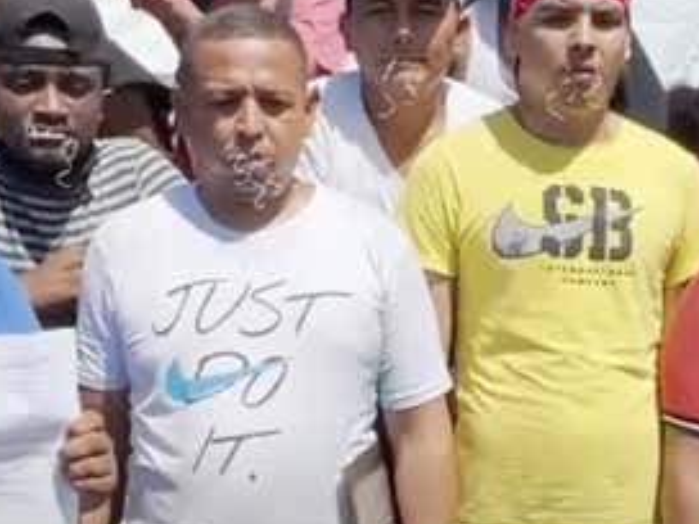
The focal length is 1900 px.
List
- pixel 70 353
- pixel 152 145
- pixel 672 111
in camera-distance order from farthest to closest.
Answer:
1. pixel 672 111
2. pixel 152 145
3. pixel 70 353

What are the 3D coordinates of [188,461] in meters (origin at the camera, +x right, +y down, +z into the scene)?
(-0.25, 0.32, 3.05)

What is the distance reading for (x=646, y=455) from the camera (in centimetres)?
329

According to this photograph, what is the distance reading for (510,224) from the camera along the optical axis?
3.32 m

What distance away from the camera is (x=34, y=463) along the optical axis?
2828mm

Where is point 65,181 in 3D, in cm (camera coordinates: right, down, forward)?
(-52, -15, 356)

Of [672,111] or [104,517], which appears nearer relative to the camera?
[104,517]

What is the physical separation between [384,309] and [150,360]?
1.26ft

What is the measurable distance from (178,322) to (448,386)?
461 mm

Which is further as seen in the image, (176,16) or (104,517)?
(176,16)

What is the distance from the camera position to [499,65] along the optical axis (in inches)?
169

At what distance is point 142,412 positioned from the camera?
10.2ft

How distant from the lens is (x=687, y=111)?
252 inches

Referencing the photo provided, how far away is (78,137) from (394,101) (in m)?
0.60

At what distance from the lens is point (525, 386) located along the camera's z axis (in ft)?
10.8

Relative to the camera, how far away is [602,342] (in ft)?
10.8

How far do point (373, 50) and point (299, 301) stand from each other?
800 mm

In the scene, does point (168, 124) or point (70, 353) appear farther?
point (168, 124)

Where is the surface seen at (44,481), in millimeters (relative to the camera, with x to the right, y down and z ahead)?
(-444, 321, 2833)

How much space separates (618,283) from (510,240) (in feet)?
0.67

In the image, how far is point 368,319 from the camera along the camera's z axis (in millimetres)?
3081

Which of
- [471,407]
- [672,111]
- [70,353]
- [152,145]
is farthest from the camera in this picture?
[672,111]

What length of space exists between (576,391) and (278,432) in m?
0.56
